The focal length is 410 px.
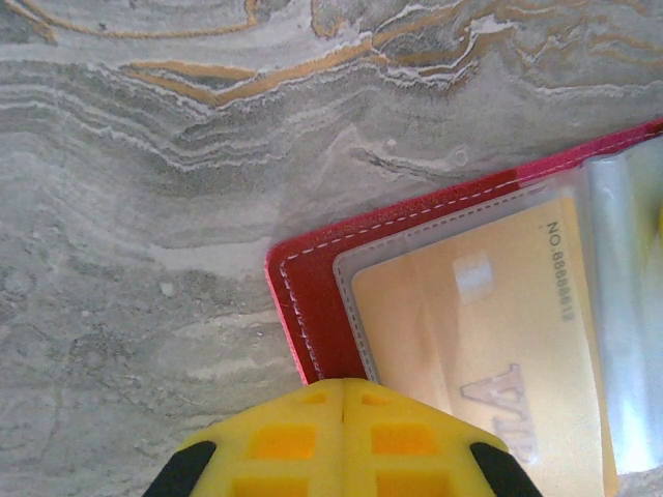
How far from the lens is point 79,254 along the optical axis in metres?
0.07

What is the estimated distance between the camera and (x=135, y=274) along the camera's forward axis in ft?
0.25

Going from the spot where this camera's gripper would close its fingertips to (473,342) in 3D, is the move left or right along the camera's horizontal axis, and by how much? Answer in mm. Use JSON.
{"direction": "right", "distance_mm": 30}

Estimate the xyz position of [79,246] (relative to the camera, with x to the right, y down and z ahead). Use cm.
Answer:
(-4.6, 0.0, 7.2)

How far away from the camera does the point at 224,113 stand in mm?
74

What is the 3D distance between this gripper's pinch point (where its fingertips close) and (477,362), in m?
0.03

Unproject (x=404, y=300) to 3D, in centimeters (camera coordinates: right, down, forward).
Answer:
(1.4, 1.1, 8.7)

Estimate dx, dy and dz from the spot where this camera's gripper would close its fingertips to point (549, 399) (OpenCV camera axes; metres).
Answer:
(0.052, 0.002, 0.008)

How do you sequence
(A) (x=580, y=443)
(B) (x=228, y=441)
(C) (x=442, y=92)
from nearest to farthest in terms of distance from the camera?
(B) (x=228, y=441)
(C) (x=442, y=92)
(A) (x=580, y=443)

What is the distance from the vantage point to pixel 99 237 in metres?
0.07

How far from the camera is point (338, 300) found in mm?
85

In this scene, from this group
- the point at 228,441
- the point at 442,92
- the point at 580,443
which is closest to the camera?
the point at 228,441

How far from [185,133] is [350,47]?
35 mm

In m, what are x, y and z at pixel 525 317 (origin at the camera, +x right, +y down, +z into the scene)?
(0.044, 0.016, 0.094)

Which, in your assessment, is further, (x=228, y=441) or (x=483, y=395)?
(x=483, y=395)

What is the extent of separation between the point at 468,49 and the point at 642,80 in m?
0.05

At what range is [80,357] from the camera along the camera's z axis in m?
0.08

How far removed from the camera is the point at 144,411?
0.08 m

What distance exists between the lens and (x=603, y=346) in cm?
10.2

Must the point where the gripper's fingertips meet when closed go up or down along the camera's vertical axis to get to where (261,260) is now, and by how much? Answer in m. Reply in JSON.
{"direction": "up", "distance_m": 0.033}

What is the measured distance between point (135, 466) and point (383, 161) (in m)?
0.08

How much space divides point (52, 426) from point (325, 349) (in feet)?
0.18

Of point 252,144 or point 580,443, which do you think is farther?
point 580,443

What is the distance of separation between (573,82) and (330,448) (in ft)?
0.31

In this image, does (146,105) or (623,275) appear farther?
(623,275)

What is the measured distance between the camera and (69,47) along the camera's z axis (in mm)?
65
